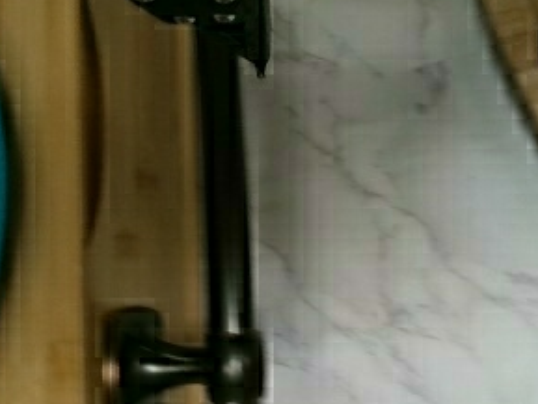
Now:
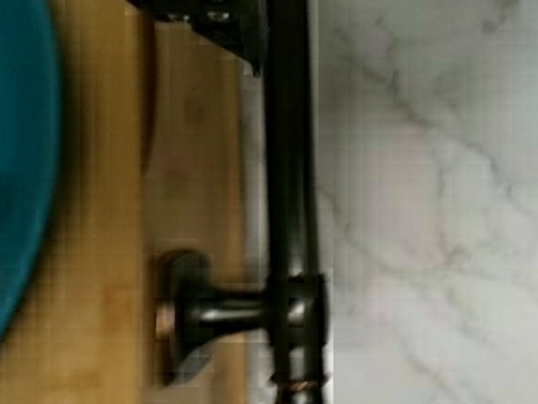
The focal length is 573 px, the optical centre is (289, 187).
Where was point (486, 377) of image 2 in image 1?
out of view
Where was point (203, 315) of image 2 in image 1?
[146, 370]
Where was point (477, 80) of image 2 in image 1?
[415, 155]
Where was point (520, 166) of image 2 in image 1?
[454, 233]
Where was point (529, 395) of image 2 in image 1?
out of view
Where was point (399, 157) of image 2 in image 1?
[346, 223]
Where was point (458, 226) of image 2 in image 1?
[400, 288]
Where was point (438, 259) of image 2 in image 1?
[381, 320]
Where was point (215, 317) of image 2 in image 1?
[156, 371]
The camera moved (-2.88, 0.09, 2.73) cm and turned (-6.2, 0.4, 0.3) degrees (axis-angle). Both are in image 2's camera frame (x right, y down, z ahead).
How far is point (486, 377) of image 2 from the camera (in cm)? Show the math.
In image 1: out of view, so can't triangulate
Depth by eye ≈ 29.4 cm
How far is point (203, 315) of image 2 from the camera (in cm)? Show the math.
In image 1: (146, 370)
Lens distortion: small
With the camera's turn undone = (146, 370) rotated by (6.2, -0.4, -0.3) degrees = (147, 305)
Disparity in x = 147 - 203 = -56 px
Pixels from centre = 147 - 289 = -142 px
Depth = (focal length * move right - pixels from centre * move ahead) / disparity = (573 * (-2.88) - (-142) * 2.73) / (-56) = (-1650.24 - (-387.66)) / (-56) = -1262.58 / (-56) = 22.5 cm
